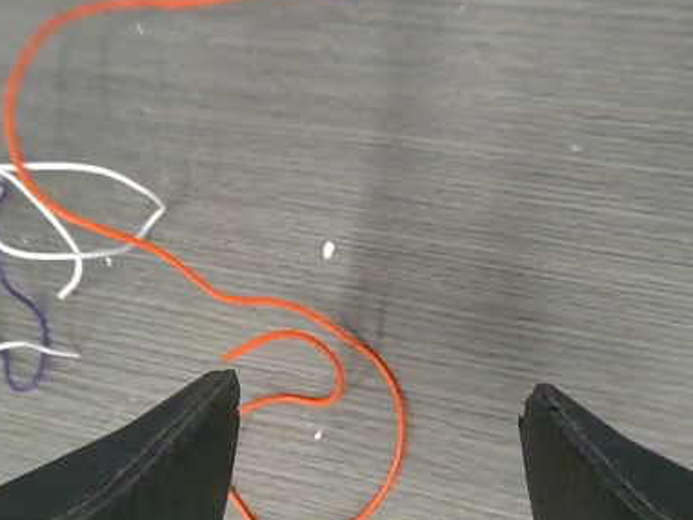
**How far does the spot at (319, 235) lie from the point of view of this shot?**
It's roughly 230 mm from the lens.

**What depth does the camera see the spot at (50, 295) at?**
The camera is 261 mm from the spot at (50, 295).

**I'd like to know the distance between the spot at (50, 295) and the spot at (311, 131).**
approx 114 mm

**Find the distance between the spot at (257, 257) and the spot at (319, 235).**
Roughly 23 mm in a straight line.

